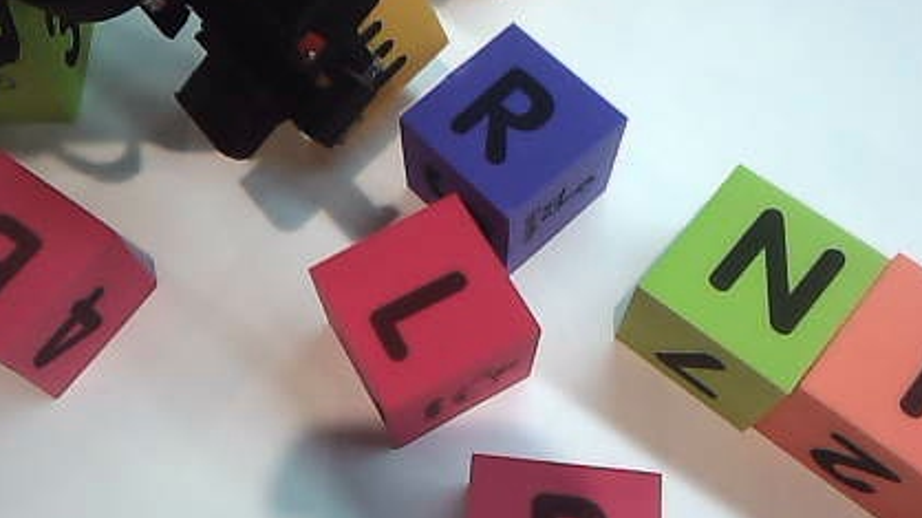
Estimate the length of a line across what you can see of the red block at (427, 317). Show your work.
Physical size ≈ 5.1 cm
Edge pixels: (351, 359), (506, 275)
Size in the image = sqrt((506 - 351)^2 + (359 - 275)^2) = 176 px
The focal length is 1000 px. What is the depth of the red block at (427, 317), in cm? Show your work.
Distance = focal length * physical size / size in the image = 1000 * 5.1 / 176 = 29.0 cm
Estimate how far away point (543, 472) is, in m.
0.270
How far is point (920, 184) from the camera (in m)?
0.345
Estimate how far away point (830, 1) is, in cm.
37.5
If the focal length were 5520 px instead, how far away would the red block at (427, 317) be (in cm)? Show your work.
Distance = focal length * physical size / size in the image = 5520 * 5.1 / 176 = 160.0 cm
